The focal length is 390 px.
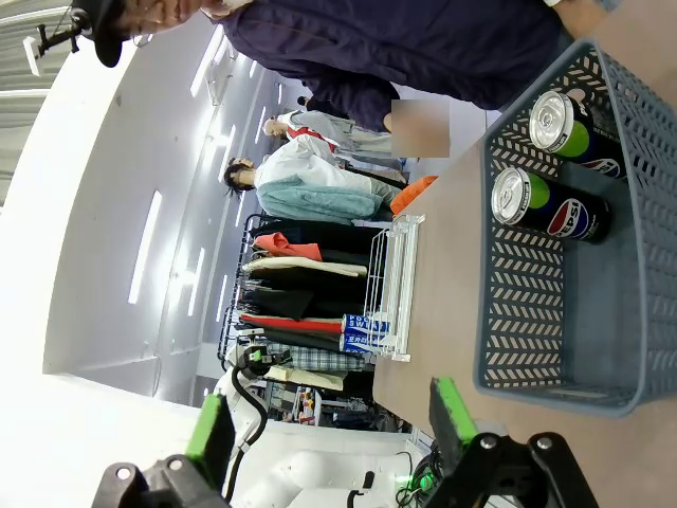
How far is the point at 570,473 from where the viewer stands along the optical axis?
7.9cm

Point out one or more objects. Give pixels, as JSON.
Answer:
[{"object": "basket", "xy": [529, 319]}, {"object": "black cans", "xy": [566, 211]}]
